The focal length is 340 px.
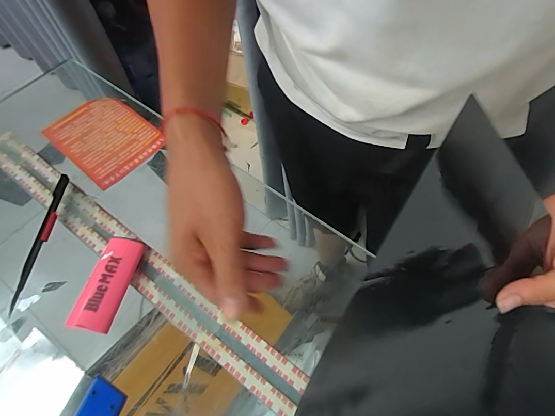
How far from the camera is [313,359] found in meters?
0.660

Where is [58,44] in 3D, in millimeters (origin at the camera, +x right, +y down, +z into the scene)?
(-751, -563, 1244)

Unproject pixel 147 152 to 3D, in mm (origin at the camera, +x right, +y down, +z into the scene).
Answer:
(-159, -69, 438)

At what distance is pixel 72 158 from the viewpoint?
0.432 meters

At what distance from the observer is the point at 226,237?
0.806 feet

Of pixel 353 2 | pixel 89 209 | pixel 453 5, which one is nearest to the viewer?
pixel 453 5

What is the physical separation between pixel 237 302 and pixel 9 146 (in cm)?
38.6

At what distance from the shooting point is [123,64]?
4.544ft

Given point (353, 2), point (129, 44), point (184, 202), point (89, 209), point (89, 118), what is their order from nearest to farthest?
point (353, 2), point (184, 202), point (89, 209), point (89, 118), point (129, 44)

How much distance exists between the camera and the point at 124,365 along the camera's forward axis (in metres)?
0.630

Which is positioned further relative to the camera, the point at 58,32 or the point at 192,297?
the point at 58,32

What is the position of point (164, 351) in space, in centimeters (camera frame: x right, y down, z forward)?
(-20.5, 26.4, 64.8)

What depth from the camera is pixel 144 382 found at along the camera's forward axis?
2.039 ft

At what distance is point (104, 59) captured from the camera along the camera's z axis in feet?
4.025

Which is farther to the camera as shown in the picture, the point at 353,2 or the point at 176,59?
the point at 176,59

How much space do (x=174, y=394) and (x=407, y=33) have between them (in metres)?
0.659

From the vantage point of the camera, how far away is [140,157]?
434mm

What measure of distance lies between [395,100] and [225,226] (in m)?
0.174

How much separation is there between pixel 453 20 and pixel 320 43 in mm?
98

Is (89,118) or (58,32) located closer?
(89,118)

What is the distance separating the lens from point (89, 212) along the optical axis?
0.399 metres

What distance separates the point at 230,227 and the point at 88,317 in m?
0.178

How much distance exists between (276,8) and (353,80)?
8.2 cm
